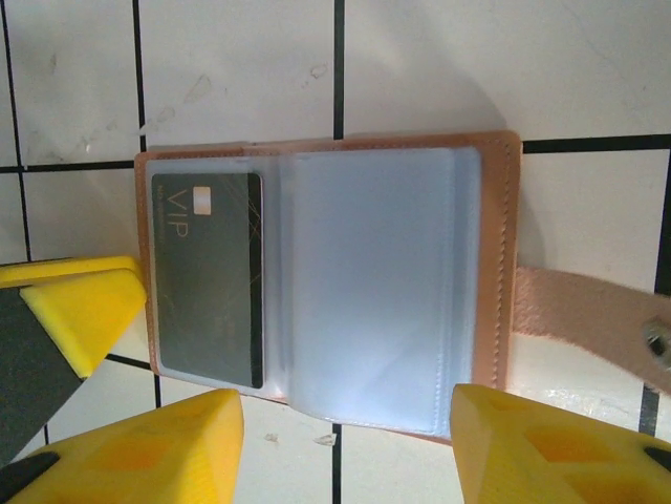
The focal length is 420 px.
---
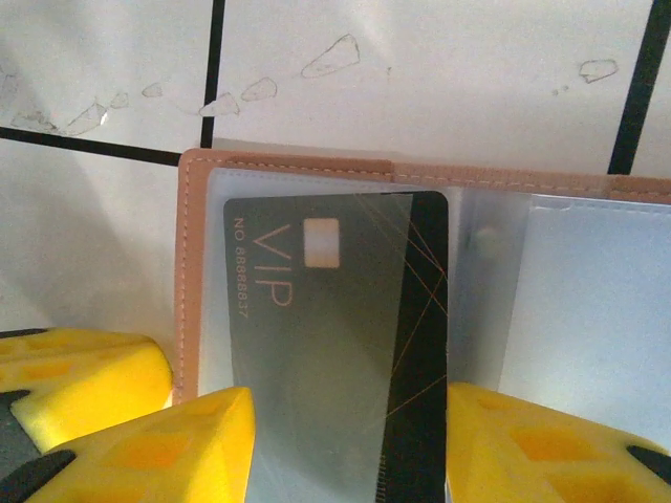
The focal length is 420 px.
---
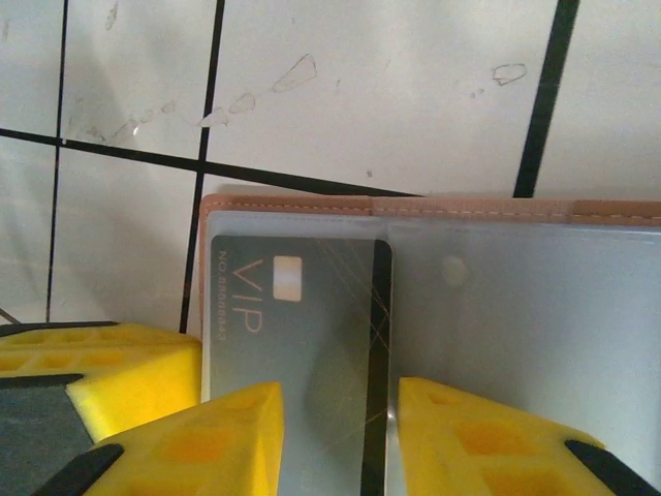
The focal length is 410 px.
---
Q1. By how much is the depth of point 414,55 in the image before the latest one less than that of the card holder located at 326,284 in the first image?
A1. 56 mm.

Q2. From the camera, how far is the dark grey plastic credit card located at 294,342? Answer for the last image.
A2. ~103 mm.

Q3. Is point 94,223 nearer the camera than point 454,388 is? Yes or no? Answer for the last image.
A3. No.

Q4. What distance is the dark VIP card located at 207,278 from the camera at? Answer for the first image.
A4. ~168 mm.

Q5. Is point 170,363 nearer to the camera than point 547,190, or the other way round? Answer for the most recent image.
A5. Point 547,190.

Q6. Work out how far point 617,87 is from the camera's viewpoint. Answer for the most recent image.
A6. ~75 mm.

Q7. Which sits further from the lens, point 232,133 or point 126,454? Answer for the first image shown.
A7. Point 232,133.

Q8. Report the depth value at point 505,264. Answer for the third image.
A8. ~80 mm.

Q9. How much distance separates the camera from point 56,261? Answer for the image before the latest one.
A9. ~143 mm.

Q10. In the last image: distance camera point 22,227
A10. ~212 mm.

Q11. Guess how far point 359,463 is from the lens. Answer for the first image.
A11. ~163 mm.

